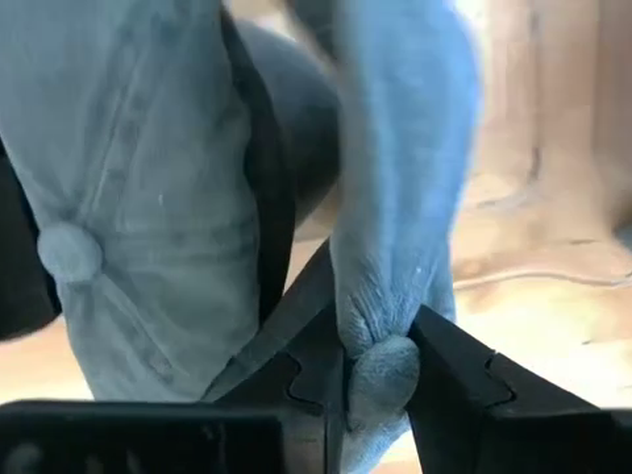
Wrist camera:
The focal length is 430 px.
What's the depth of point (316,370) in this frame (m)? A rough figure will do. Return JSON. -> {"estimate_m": 0.07}
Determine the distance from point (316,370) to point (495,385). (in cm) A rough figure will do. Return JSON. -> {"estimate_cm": 3}
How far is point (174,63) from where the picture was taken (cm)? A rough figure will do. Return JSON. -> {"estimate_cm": 10}
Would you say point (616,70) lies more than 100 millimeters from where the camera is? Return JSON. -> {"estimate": true}
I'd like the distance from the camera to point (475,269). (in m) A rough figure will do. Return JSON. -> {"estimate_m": 0.32}
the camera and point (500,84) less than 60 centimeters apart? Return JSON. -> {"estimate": true}
